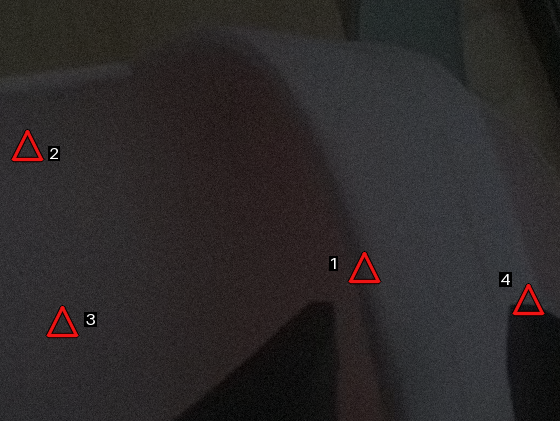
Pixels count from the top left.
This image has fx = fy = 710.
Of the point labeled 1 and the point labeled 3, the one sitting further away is the point labeled 3.
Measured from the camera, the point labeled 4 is 142 millimeters away.
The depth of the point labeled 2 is 143 millimeters.
